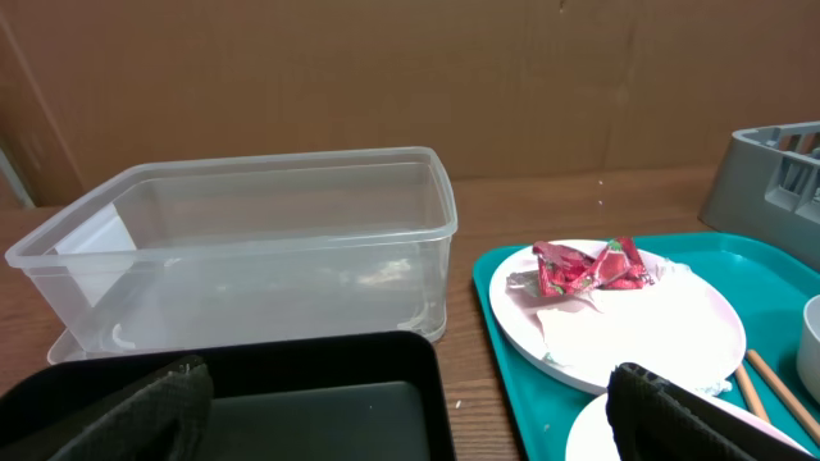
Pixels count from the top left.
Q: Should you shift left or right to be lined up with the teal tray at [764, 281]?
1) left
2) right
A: 2)
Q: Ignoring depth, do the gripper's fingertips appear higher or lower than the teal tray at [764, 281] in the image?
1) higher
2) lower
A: 2)
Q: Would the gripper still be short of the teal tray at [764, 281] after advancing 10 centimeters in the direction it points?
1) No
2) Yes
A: 2)
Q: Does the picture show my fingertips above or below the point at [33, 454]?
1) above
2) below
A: 1)
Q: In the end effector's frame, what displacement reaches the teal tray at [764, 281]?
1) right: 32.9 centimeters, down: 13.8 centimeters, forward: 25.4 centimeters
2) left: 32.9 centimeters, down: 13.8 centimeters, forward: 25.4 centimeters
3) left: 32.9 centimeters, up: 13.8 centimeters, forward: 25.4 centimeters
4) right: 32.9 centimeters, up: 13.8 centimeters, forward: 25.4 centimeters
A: 1)
